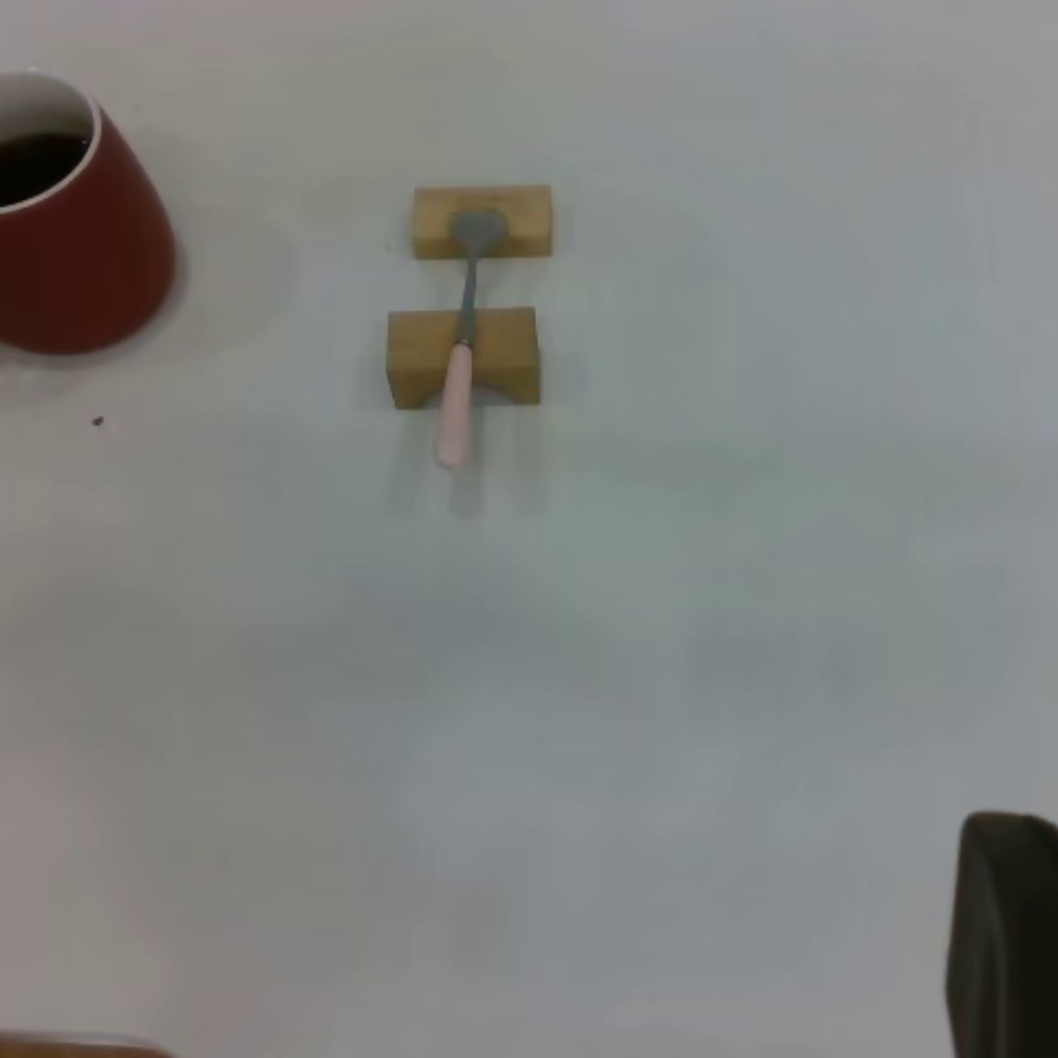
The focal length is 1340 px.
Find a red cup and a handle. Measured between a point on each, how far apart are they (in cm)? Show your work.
Red cup: pixel (65, 270), depth ≈ 54.7 cm
Handle: pixel (450, 450), depth ≈ 52.2 cm
Difference in the image plane ≈ 17.5 cm
Depth difference = 54.7 - 52.2 = 2.5 cm
Straight-line distance = √(difference in the image plane² + depth difference²) = √(17.5² + 2.5²) = 17.7 cm
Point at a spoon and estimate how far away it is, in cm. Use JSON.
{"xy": [474, 230], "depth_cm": 61.2}
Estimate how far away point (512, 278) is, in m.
0.609
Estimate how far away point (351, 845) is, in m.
0.481
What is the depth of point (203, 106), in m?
0.658
